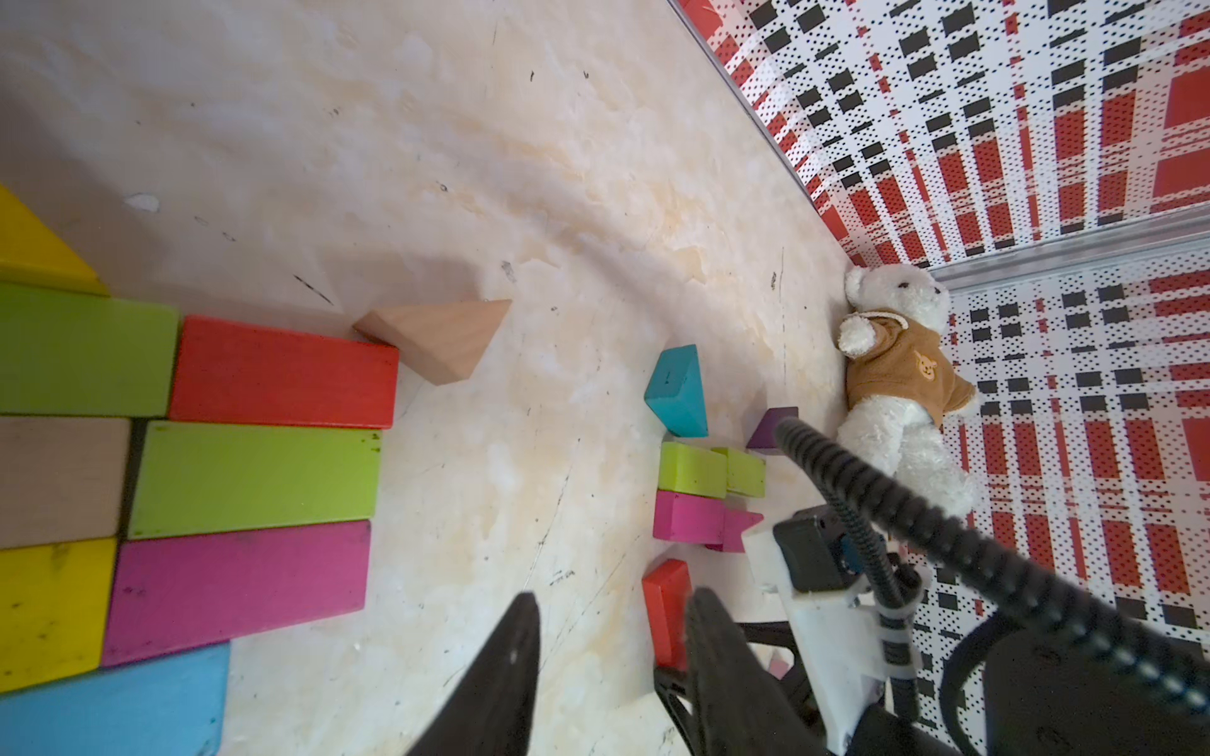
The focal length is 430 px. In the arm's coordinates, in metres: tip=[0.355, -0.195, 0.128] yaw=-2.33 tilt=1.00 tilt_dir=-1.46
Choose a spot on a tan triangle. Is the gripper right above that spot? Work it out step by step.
Tan triangle: pixel (438, 340)
Where the gripper would land: (413, 553)
Offset right in the picture ≈ -0.011 m (as if seen from straight overhead; perspective puts the point's pixel right of the landing spot)
Offset up in the picture ≈ 0.075 m
Picture right, in the arm's axes = (cos(yaw), sin(yaw)) = (cos(-2.33), sin(-2.33)) = (-0.688, -0.725)
Picture up, in the arm's axes = (-sin(yaw), cos(yaw)) = (0.725, -0.688)
Move = offset right × picture right + offset up × picture up = -0.011 × (-0.688, -0.725) + 0.075 × (0.725, -0.688) = (0.062, -0.044) m
Goal = tip + move = (0.355, -0.195) + (0.062, -0.044) = (0.417, -0.239) m
Length of the move = √(0.062² + (-0.044)²) = 0.076 m
Lined up (within 0.02 m)? 0.076 ≥ 0.02, so no
